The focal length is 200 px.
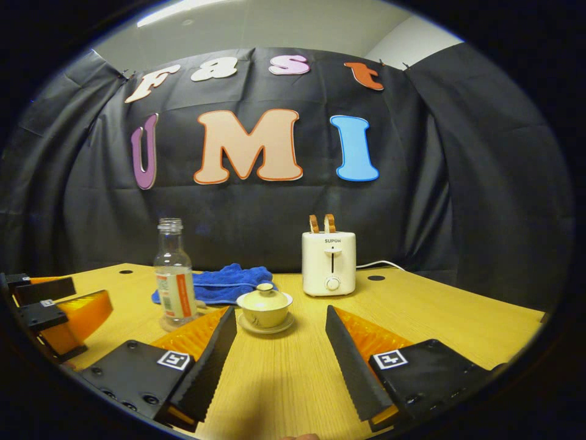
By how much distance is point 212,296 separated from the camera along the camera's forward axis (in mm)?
386

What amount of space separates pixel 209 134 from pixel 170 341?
27.90 inches

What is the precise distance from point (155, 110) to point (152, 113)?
2.5 cm

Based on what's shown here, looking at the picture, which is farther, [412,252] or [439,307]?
[412,252]

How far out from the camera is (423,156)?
66.4cm

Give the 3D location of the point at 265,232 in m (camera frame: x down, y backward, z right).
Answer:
(0.049, -0.660, -0.093)

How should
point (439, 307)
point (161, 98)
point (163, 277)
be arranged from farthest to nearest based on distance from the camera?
point (161, 98), point (439, 307), point (163, 277)

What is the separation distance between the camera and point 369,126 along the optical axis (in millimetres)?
662

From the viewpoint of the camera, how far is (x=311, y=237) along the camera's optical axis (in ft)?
1.481

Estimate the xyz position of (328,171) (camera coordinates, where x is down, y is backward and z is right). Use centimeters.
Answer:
(-19.3, -65.5, 12.6)

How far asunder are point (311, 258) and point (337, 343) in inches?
13.22

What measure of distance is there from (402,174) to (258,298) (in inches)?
27.66

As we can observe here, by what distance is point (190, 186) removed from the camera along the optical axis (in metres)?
0.608

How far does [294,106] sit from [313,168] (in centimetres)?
30.3

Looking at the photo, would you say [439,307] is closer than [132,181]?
Yes

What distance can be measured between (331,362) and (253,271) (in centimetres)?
33.8

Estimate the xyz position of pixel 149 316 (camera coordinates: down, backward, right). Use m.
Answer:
(0.217, -0.261, -0.283)

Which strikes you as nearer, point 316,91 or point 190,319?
point 190,319

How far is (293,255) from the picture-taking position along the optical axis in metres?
0.683

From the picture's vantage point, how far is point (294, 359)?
197 mm

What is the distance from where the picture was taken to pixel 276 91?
63.4 centimetres

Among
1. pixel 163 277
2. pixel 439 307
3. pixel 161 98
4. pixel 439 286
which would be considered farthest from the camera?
pixel 161 98

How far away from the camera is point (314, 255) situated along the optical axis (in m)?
0.442
